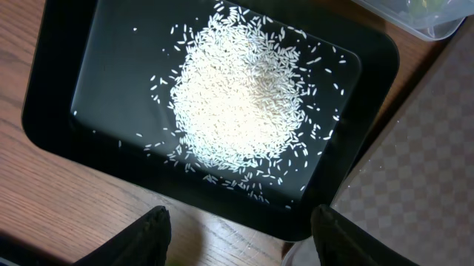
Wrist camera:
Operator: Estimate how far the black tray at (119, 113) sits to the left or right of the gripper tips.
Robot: left: 11.6 centimeters
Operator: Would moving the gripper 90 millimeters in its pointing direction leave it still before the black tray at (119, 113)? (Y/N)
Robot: Y
